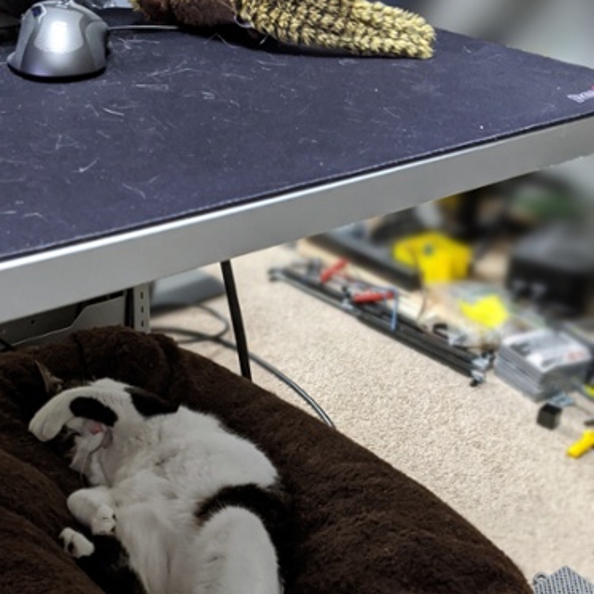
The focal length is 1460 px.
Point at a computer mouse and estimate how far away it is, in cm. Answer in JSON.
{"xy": [59, 42], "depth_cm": 108.9}
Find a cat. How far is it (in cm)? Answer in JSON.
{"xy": [217, 556], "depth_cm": 131.4}
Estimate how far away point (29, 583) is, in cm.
123.0
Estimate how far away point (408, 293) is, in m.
1.964
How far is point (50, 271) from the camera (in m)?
0.905
